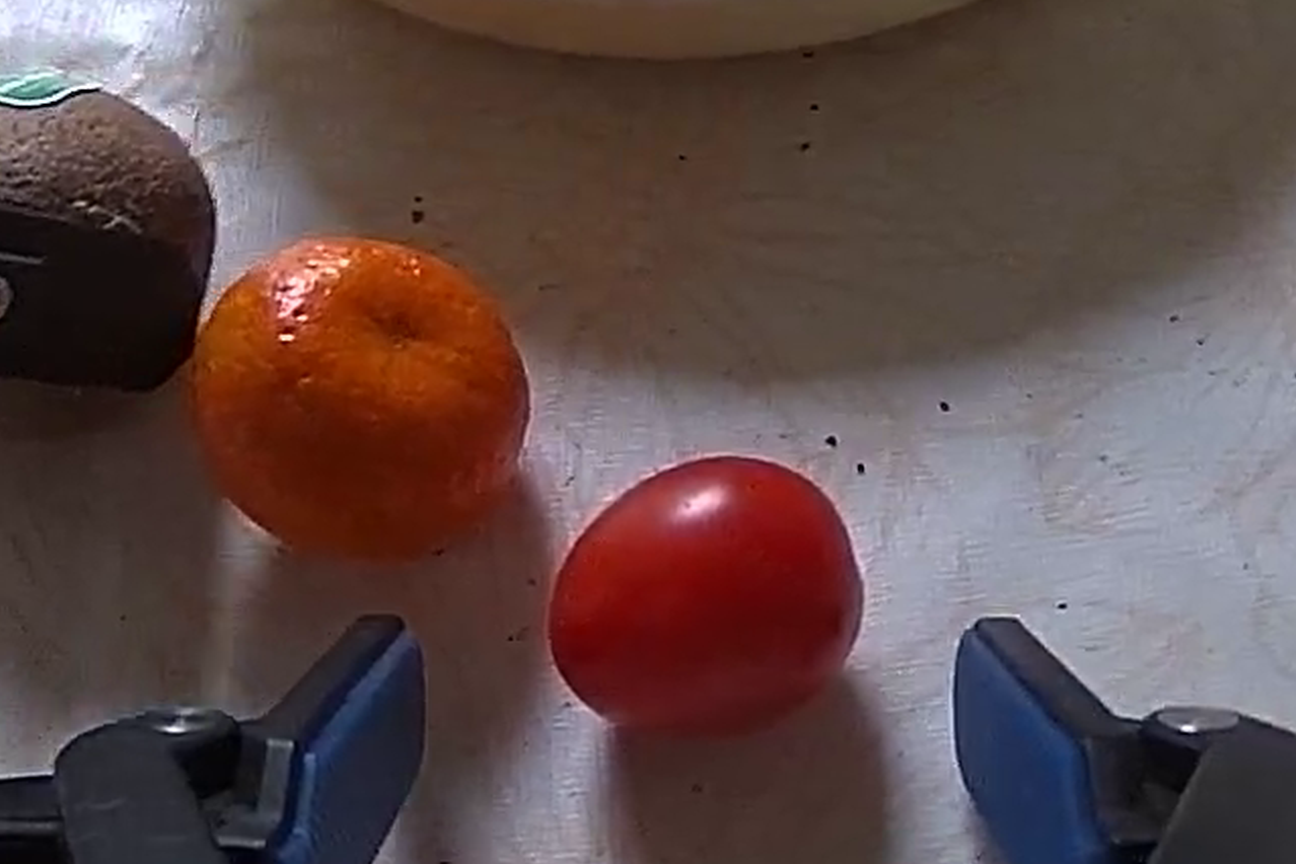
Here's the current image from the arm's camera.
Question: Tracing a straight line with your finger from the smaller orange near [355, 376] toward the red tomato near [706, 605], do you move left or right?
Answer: right

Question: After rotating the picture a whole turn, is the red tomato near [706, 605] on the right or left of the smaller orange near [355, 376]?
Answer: right

